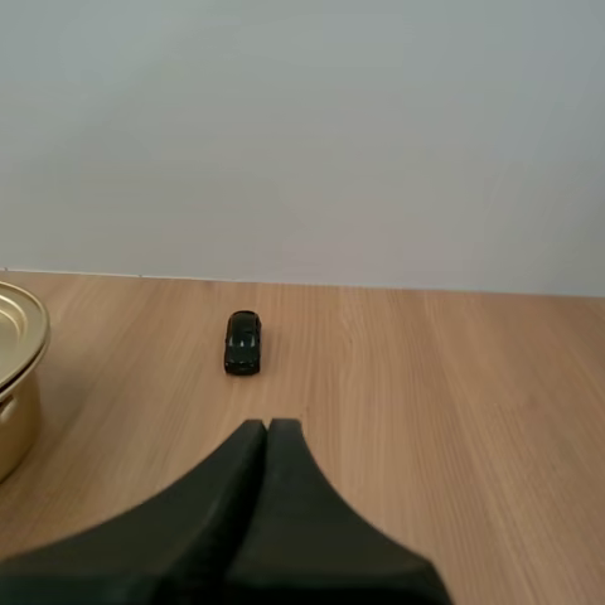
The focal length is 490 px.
Operator: Can I get the width of the small black toy car near column 242, row 340 (cm)?
Robot: 2.6cm
Operator: What's the depth of the small black toy car near column 242, row 340 in this frame (cm)?
Robot: 38.1cm
